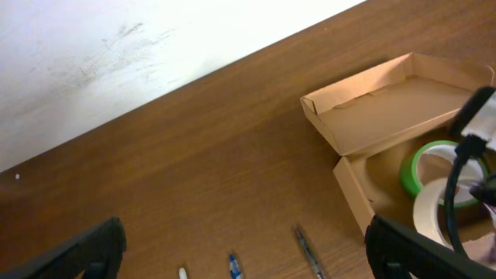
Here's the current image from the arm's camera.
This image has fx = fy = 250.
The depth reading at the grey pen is 15 inches.
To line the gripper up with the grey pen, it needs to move 4 inches right.
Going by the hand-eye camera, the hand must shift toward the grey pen down.
